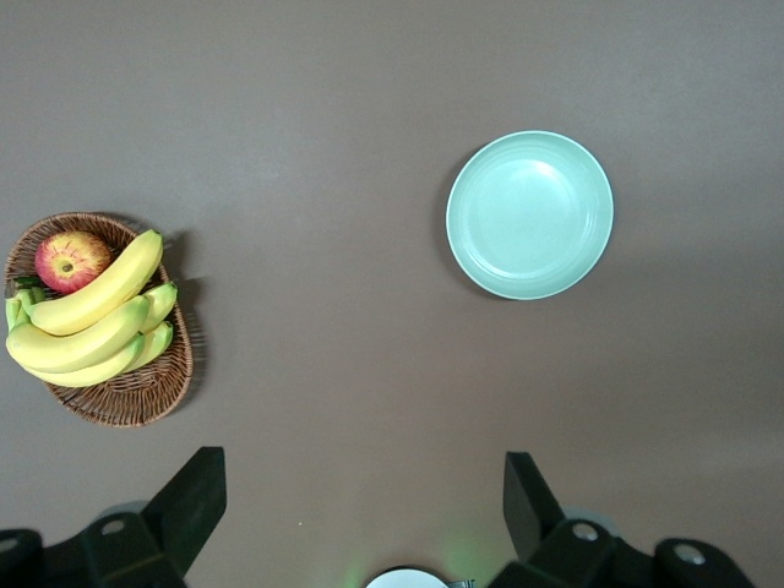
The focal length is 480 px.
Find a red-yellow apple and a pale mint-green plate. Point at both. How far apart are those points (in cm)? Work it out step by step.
Red-yellow apple: pixel (71, 257), depth ≈ 53.5 cm
Pale mint-green plate: pixel (529, 208), depth ≈ 58.1 cm
Difference in the image plane ≈ 53.6 cm
Depth difference = 58.1 - 53.5 = 4.6 cm
Straight-line distance = √(difference in the image plane² + depth difference²) = √(53.6² + 4.6²) = 53.8 cm
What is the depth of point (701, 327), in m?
0.617
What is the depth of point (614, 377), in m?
0.632
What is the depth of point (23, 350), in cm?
52.6
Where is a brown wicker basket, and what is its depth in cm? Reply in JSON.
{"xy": [135, 398], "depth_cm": 62.6}
